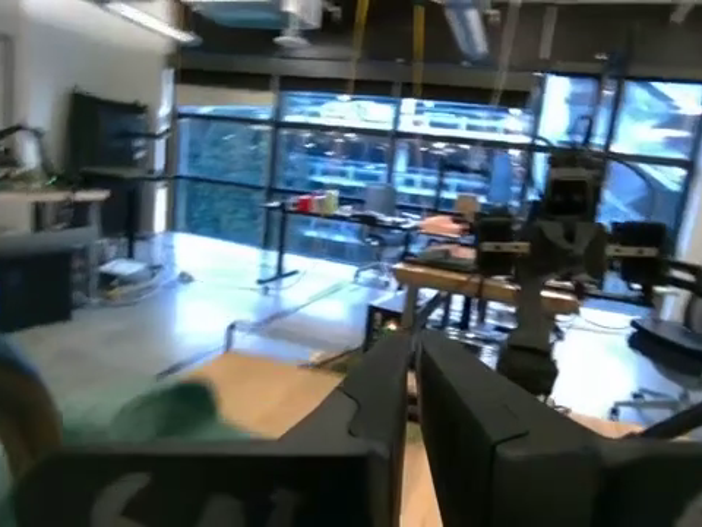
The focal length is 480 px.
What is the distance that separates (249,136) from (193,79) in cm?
89.1

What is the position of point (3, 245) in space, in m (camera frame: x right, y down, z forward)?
(-2.123, -0.112, 2.961)

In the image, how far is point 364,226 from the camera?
4.69 metres

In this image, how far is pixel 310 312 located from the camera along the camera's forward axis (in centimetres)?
379.1

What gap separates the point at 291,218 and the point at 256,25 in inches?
78.13

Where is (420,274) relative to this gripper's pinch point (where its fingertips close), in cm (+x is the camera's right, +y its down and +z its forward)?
(29.7, 2.9, 200.3)

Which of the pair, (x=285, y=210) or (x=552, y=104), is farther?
(x=285, y=210)

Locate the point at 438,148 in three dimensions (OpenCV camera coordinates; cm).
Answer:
(83.0, -109.1, 448.4)

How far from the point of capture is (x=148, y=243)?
15.755 feet

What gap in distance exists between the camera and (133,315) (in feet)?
11.22

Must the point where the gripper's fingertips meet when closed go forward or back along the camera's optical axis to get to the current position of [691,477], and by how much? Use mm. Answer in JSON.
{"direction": "back", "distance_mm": 75}

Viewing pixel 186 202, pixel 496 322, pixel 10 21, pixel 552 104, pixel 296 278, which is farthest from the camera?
pixel 186 202

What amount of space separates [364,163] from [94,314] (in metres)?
2.71

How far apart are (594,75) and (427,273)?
3.08 m

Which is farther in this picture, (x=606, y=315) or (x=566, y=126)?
(x=566, y=126)

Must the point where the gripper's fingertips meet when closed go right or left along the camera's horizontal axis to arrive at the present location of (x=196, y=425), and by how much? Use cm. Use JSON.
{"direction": "left", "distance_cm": 13.5}

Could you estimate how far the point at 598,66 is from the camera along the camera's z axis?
3.98m

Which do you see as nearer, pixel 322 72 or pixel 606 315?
pixel 606 315

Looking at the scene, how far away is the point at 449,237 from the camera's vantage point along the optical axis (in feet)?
8.05

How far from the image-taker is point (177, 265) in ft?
15.48

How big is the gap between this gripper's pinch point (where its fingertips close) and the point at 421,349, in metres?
0.02

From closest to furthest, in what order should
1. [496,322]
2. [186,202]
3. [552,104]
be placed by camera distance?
[496,322]
[552,104]
[186,202]

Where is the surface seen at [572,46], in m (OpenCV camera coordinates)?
(1.936, -1.898, 4.048)

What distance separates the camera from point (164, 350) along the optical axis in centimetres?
291.4

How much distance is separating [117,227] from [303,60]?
2412mm

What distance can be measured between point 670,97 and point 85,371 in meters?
4.62

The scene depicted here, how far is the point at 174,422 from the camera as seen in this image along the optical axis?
374 mm
